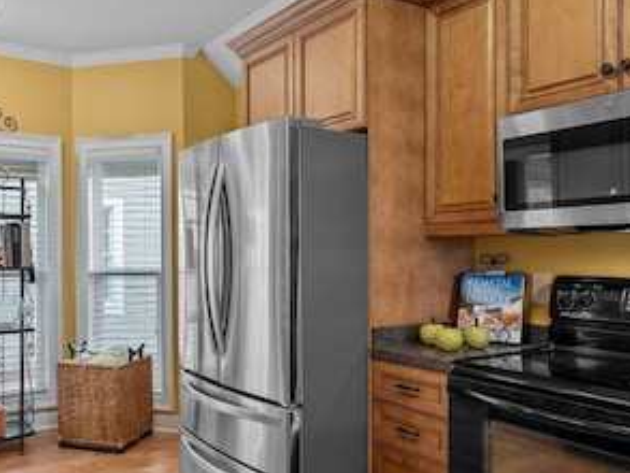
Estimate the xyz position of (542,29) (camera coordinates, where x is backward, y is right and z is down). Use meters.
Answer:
(-2.39, 0.78, -0.73)

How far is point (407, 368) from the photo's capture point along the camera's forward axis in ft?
8.07

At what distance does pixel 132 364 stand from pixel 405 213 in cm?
226

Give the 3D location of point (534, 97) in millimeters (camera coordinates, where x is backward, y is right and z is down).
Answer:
(-2408, 760, -492)

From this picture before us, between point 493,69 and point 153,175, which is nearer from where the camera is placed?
point 493,69

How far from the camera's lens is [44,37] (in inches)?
163

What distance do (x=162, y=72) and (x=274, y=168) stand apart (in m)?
2.37

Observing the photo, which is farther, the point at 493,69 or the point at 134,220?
the point at 134,220

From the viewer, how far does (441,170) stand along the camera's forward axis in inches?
107

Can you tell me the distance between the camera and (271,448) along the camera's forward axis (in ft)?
8.06

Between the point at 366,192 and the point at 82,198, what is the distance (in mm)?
2589

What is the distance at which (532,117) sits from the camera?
2.36 metres

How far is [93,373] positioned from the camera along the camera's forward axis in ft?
12.8

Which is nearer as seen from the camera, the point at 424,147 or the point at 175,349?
the point at 424,147

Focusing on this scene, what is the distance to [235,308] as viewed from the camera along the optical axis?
104 inches

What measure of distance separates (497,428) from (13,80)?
3.81 meters

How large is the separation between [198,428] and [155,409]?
67.4 inches

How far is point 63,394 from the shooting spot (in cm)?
395

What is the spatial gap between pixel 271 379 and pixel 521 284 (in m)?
1.08

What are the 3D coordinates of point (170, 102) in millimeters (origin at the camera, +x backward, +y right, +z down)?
(-4424, -1030, -946)

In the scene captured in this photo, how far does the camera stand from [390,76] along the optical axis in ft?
8.73
